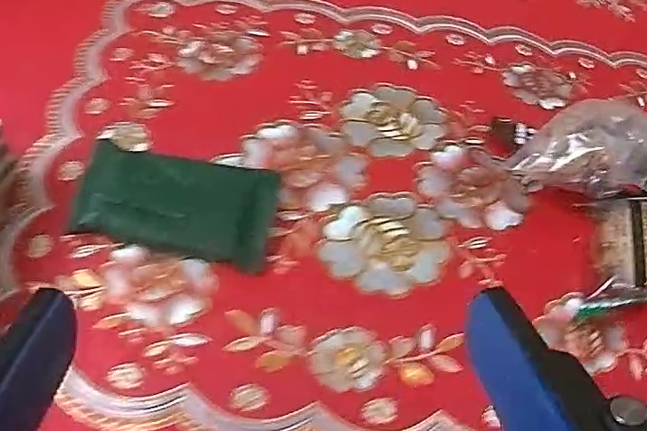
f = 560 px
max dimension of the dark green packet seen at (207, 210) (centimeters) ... 9.3
